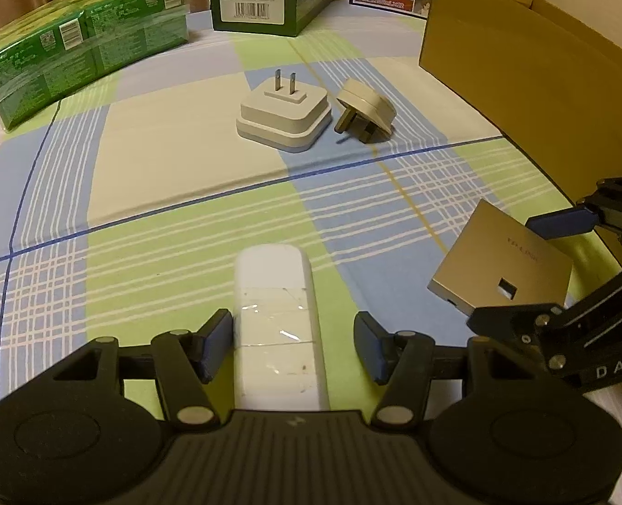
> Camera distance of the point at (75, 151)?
9.4in
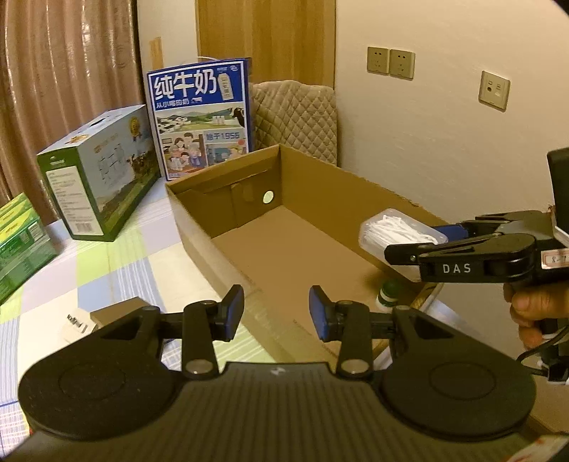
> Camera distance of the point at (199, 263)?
14.4in
